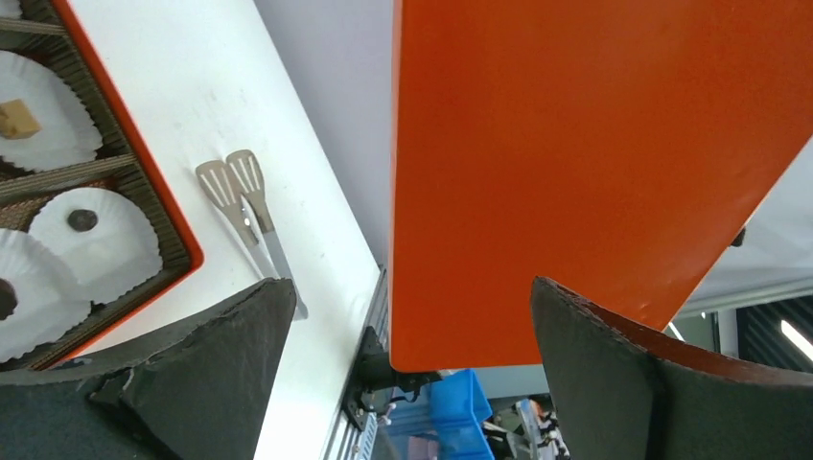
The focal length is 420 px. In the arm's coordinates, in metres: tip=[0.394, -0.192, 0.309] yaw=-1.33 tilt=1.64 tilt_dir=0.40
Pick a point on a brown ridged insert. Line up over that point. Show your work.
Brown ridged insert: at (34, 37)
Spot straight below the gripper: left of the picture
Offset right in the picture ~ -0.135 m (as if seen from straight overhead; perspective puts the point's pixel right of the landing spot)
Offset up in the picture ~ 0.230 m
Picture right, in the arm's axes = (cos(yaw), sin(yaw)) = (cos(-1.33), sin(-1.33)) = (0.238, -0.971)
Picture up, in the arm's axes = (-sin(yaw), cos(yaw)) = (0.971, 0.238)
Move = offset right * picture right + offset up * picture up = -0.135 * (0.238, -0.971) + 0.230 * (0.971, 0.238) = (0.191, 0.186) m
Target = tip + move = (0.394, -0.192) + (0.191, 0.186) = (0.585, -0.006) m
Distance to move = sqrt(0.191**2 + 0.186**2) = 0.267 m
Lined up before the move (within 0.02 m)? 0.267 >= 0.02, so no
